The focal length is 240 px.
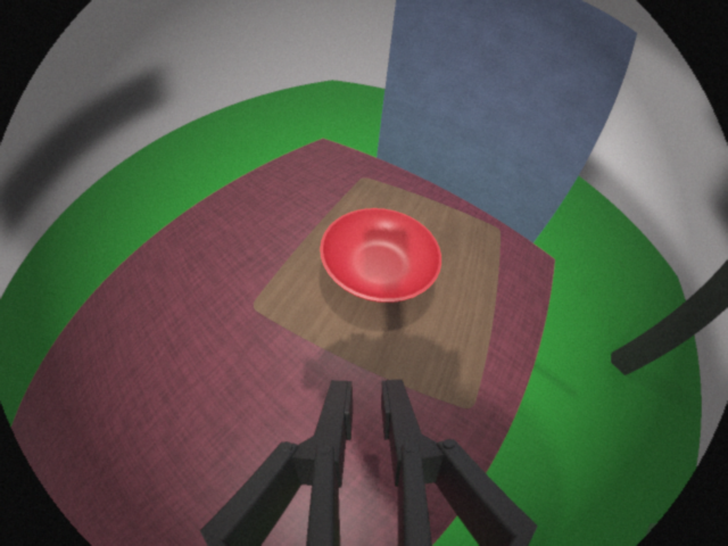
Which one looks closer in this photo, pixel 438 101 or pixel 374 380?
pixel 374 380

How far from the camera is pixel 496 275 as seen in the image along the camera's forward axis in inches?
12.08

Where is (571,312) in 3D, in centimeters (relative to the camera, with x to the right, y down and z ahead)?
(130.7, 24.7, 109.7)

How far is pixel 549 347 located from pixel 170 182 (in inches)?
122.54

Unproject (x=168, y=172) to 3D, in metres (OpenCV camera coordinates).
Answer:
(-1.986, -1.025, 1.717)

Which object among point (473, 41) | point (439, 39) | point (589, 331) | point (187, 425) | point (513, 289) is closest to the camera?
point (187, 425)

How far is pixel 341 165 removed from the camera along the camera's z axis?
17.49 inches

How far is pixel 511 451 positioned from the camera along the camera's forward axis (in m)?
0.673

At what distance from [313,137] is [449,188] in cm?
193.3

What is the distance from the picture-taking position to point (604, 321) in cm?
106.3

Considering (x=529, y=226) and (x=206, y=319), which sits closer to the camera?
(x=206, y=319)

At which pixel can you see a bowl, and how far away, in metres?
(380, 255), 0.306 metres

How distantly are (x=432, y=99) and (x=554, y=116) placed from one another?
0.333 m

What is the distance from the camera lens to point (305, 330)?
0.797ft

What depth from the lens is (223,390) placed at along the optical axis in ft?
0.636

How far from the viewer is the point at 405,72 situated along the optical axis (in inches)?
20.07

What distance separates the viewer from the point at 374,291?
0.270 metres

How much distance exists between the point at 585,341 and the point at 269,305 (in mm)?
1669
